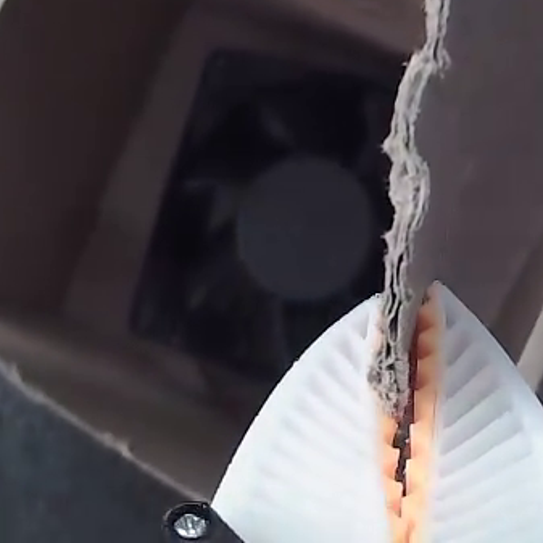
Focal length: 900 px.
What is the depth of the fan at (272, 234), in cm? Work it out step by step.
True span ≈ 10.0 cm
Edge pixels: (239, 371), (314, 70)
Span in the image = sqrt((314 - 239)^2 + (371 - 70)^2) = 310 px
Distance from the camera = focal length * true span / span in the image = 900 * 10.0 / 310 = 29.0 cm
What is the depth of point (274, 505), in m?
0.104
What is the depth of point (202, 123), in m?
0.292
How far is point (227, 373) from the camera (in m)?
0.274
